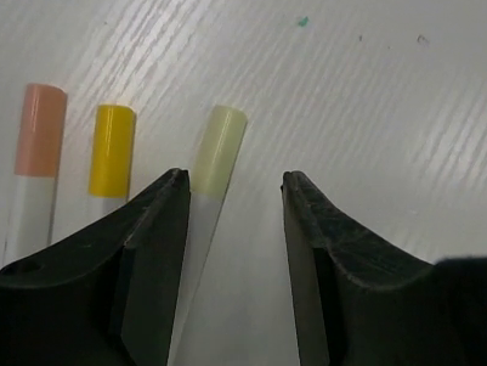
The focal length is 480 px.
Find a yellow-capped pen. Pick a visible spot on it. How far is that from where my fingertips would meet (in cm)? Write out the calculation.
Where the fingertips would meet: pixel (233, 179), depth: about 14.9 cm
Yellow-capped pen: pixel (115, 120), depth: about 15.5 cm
Forward = object depth - fingertip depth = 15.5 - 14.9 = 0.6 cm
Right of the fingertips: about -3.9 cm
Down from the fingertips: about -1.8 cm
Total distance = sqrt(forward^2 + right^2 + down^2) = sqrt(0.6^2 + (-3.9)^2 + (-1.8)^2) = 4.3 cm
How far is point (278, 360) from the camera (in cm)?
15.9
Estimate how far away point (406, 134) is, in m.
0.169
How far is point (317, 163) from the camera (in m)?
0.166
